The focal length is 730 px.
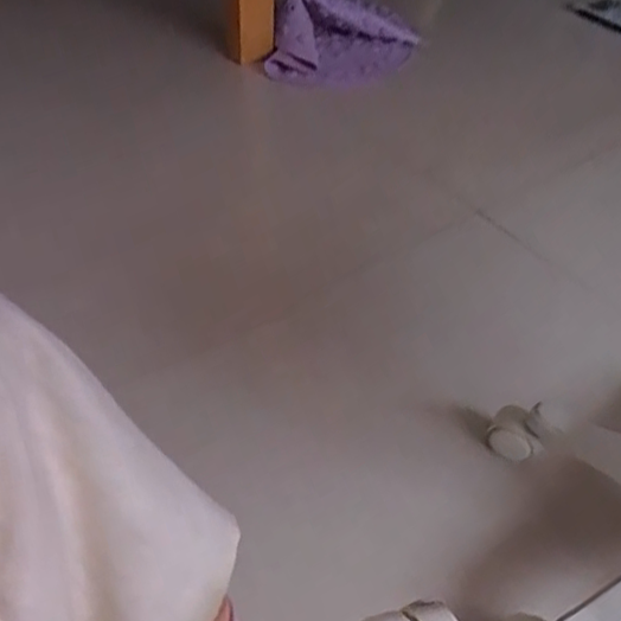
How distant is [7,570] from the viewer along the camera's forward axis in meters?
0.33

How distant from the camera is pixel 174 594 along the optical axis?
0.42m

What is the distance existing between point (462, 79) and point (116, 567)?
167.9 centimetres

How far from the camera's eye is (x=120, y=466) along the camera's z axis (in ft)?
1.26

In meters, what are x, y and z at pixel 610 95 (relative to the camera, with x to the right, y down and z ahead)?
(0.734, -0.526, 1.765)

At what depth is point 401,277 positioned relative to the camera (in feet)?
4.10

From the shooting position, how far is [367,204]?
4.845 ft

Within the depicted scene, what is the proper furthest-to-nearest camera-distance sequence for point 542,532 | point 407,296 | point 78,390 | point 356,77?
point 356,77, point 407,296, point 542,532, point 78,390

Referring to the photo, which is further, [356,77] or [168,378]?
[356,77]

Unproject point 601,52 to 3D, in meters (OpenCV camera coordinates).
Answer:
(0.700, -0.620, 1.737)

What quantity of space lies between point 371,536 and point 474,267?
2.110ft

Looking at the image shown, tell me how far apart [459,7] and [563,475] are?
1.32 m

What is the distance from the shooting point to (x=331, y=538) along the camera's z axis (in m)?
0.72

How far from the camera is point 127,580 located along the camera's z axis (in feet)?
1.33

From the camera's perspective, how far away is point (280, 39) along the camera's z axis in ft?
4.71

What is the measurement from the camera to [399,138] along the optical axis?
4.744 feet

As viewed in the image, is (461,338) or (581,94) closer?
(461,338)

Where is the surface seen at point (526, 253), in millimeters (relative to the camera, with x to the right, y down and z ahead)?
(375, -100, 1255)

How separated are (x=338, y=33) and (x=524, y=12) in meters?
0.52

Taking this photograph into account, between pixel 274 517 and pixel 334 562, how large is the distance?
73 millimetres

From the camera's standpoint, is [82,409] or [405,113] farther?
[405,113]

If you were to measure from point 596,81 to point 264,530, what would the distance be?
1506 millimetres

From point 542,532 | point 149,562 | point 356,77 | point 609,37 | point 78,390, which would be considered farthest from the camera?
point 609,37
